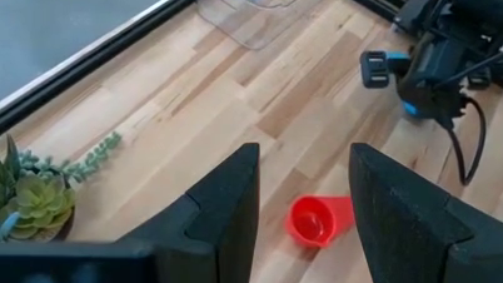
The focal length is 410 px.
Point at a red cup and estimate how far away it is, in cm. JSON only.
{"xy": [318, 221], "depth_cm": 51.4}
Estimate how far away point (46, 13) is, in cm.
174.1
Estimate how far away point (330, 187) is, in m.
0.56
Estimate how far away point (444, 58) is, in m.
0.44
